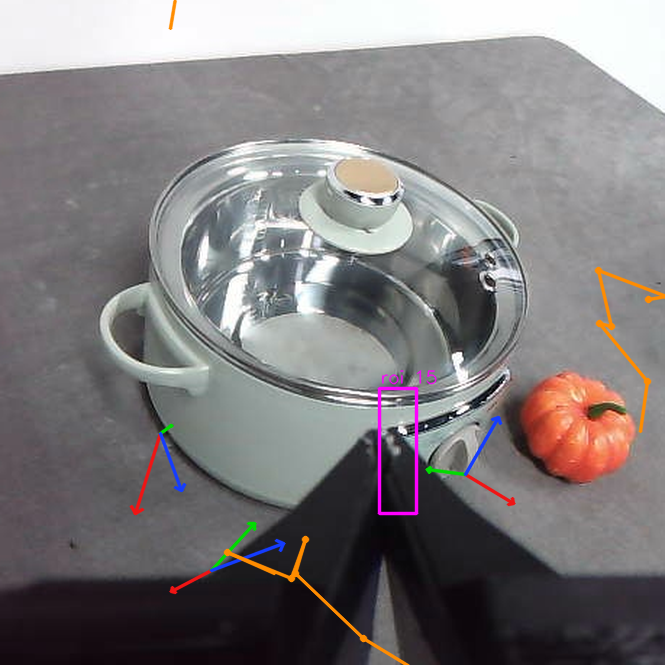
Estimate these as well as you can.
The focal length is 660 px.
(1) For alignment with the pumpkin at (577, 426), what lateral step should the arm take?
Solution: 14.1 cm right
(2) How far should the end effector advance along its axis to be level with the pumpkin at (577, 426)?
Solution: 30.2 cm
